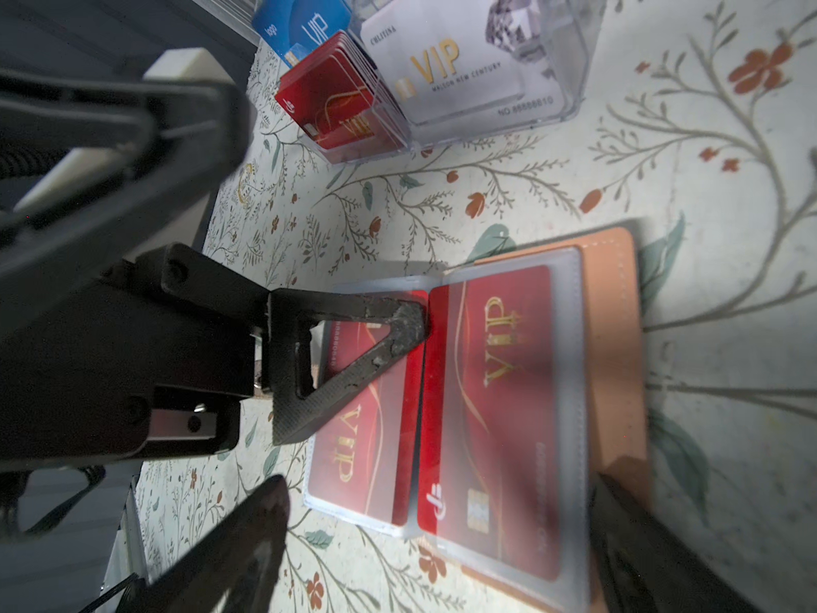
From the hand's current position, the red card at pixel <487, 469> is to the right.
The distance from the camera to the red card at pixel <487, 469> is 0.111 metres.
